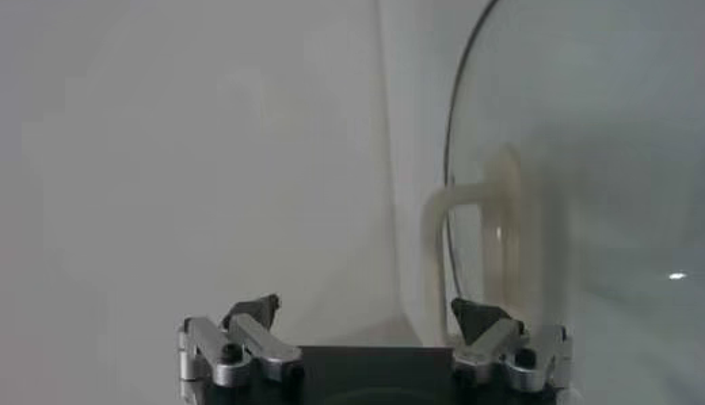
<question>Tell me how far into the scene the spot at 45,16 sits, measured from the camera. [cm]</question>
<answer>Somewhere near 47.1 centimetres.</answer>
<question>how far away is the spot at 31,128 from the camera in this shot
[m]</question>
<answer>Estimated at 0.499 metres.</answer>
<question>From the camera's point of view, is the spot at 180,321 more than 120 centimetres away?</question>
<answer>nope</answer>
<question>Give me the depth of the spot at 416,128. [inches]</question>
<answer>Around 16.9 inches.</answer>
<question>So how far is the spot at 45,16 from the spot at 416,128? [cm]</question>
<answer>Approximately 41.7 centimetres.</answer>
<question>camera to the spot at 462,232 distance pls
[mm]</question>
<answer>It's about 329 millimetres away.</answer>
